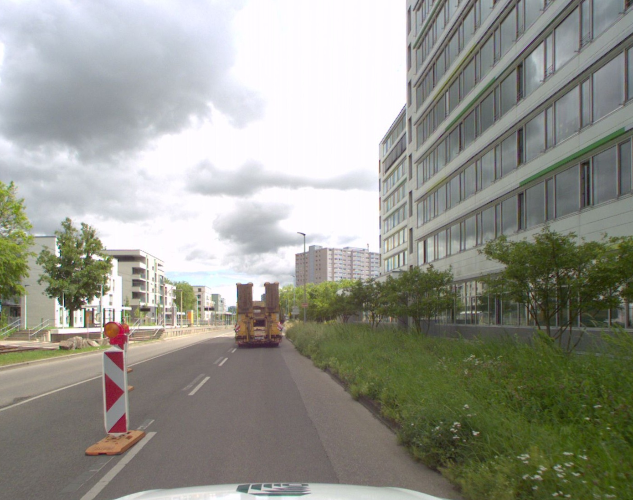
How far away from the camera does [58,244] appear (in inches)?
1993

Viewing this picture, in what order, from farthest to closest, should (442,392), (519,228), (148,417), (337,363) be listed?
1. (519,228)
2. (337,363)
3. (148,417)
4. (442,392)

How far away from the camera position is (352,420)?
21.0 feet

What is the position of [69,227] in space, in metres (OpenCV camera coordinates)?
(-30.03, -2.74, 51.24)

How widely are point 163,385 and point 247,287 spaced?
13.0 m

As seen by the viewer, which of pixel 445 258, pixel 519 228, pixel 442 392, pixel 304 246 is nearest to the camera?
pixel 442 392

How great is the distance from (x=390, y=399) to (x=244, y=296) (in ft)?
56.4

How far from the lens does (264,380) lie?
10.7 meters

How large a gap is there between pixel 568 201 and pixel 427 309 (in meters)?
11.0

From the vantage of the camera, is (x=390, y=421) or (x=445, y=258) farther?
(x=445, y=258)

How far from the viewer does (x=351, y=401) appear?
781cm

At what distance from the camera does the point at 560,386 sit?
501 centimetres

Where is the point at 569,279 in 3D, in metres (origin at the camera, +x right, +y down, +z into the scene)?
(5.13, 0.67, 9.77)

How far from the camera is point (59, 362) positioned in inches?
645

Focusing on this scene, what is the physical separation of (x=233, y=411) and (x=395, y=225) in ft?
219

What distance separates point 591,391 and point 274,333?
62.7 feet

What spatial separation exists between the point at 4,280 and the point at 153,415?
150ft

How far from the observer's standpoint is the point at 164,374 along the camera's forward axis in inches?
475

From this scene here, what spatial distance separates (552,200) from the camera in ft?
71.7

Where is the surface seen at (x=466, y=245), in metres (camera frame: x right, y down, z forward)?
(9.54, -0.09, 30.46)

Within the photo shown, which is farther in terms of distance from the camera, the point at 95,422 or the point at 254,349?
the point at 254,349

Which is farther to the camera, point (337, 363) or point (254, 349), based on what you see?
point (254, 349)

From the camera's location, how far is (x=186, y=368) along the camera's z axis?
533 inches
